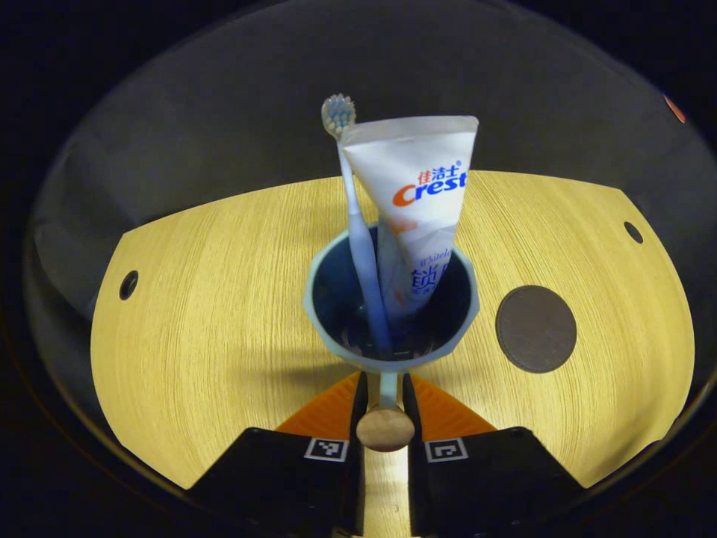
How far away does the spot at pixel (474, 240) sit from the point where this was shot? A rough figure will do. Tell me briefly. It's 26 centimetres away.
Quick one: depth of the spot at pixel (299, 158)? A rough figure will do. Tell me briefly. Looks like 26 centimetres.
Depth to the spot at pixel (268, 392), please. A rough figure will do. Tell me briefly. It's about 19 centimetres away.
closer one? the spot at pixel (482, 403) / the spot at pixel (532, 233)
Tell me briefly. The spot at pixel (482, 403), by the look of it.
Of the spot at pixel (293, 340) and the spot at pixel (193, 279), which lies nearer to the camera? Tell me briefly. the spot at pixel (293, 340)
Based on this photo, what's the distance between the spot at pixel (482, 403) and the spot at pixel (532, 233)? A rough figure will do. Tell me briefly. Roughly 25 centimetres in a straight line.
